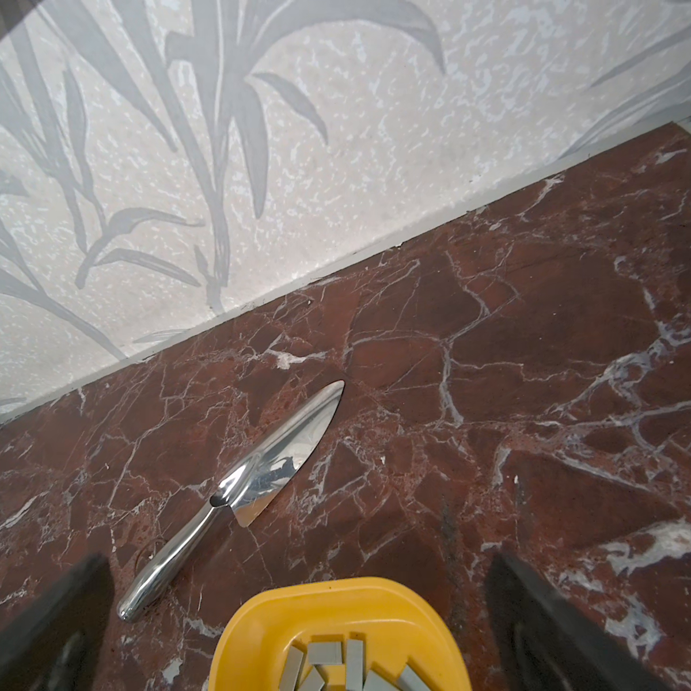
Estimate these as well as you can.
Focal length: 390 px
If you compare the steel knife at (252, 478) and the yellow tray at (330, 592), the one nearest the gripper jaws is the yellow tray.
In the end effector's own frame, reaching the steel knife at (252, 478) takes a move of 3.6 cm to the left, 18.4 cm down and 21.9 cm forward.
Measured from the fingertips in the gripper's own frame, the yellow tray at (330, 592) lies 2.6 cm to the right, 15.7 cm down and 9.6 cm forward.
